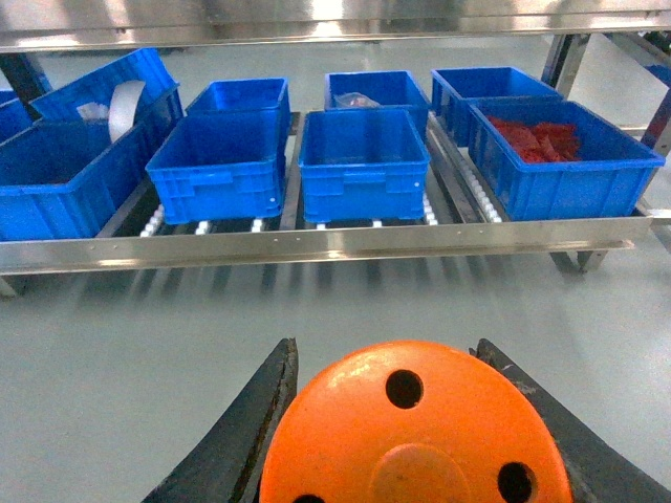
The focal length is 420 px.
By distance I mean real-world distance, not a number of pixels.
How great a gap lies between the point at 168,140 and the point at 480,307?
1.078m

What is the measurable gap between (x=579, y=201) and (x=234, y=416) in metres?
1.213

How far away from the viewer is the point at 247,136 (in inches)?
55.94

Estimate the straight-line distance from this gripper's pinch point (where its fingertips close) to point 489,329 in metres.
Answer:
1.278

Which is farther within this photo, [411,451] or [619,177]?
[619,177]

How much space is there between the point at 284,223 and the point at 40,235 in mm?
629

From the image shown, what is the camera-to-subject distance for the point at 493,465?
70mm

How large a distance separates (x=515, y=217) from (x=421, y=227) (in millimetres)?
266

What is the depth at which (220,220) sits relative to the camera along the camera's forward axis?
115.1 cm

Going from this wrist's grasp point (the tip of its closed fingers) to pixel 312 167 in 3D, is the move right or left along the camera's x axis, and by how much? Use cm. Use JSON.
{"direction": "left", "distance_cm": 8.1}

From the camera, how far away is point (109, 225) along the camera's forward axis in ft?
3.686

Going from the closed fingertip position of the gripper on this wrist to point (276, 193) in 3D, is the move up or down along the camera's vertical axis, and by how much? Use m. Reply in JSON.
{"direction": "up", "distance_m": 0.204}

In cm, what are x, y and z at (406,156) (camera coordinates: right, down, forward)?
(20.2, -33.4, 133.3)

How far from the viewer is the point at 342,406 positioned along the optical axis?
0.213ft

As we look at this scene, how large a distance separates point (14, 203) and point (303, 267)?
0.829 m

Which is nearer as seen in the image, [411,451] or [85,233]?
[411,451]

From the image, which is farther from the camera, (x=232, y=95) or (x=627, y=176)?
(x=232, y=95)

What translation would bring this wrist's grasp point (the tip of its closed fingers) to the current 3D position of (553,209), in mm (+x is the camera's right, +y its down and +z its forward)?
(547, -161, 1001)

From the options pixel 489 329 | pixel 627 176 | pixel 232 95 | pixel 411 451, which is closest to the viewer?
pixel 411 451

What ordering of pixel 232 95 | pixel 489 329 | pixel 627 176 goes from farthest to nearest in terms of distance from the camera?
1. pixel 232 95
2. pixel 489 329
3. pixel 627 176

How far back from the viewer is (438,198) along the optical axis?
125.3 centimetres

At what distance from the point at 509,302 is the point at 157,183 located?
3.624 feet

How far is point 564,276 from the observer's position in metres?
1.433

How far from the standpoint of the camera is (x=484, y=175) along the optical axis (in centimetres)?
129.8

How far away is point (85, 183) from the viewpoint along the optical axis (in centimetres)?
104.1

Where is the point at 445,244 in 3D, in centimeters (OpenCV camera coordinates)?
(27.0, -4.4, 110.5)

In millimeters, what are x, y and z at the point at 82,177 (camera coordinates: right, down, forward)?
(-631, -203, 1010)
